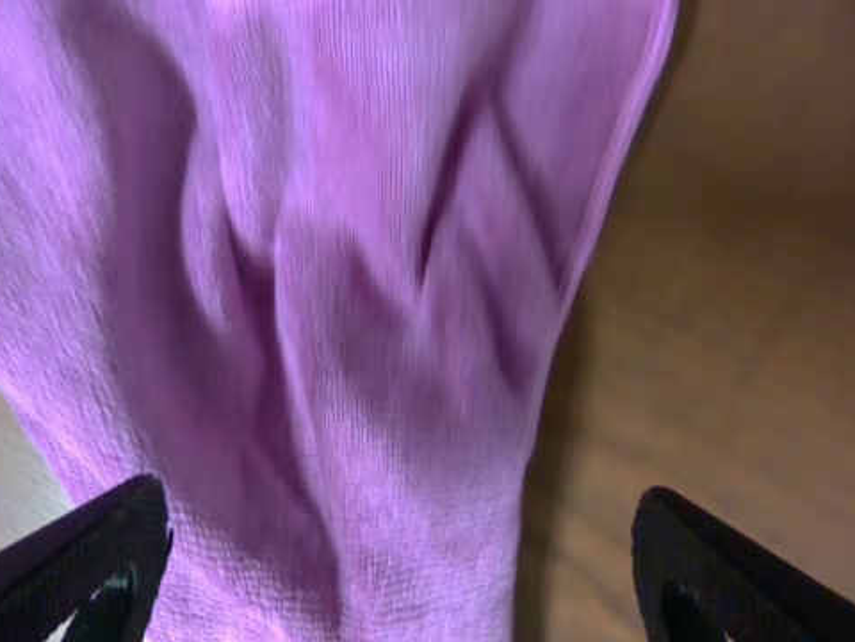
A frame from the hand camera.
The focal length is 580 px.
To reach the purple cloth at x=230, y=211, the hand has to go left.
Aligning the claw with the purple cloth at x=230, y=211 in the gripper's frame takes 5 centimetres left and 3 centimetres up.
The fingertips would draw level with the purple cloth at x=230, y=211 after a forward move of 9 centimetres.
